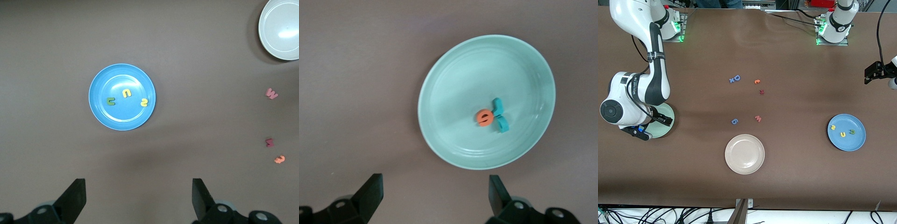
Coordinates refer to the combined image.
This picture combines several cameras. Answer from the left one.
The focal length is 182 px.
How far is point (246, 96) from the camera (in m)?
0.564
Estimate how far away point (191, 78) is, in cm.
55.3
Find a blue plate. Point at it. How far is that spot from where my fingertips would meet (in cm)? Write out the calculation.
Where the fingertips would meet: at (139, 182), depth ~ 16.4 cm
Blue plate: at (107, 116), depth ~ 55.3 cm
Forward = object depth - fingertip depth = 55.3 - 16.4 = 38.9 cm
Right of the fingertips ~ -12.2 cm
Down from the fingertips ~ -5.5 cm
Total distance = sqrt(forward**2 + right**2 + down**2) = sqrt(38.9**2 + (-12.2)**2 + (-5.5)**2) = 41.1 cm
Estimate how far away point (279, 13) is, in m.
0.534
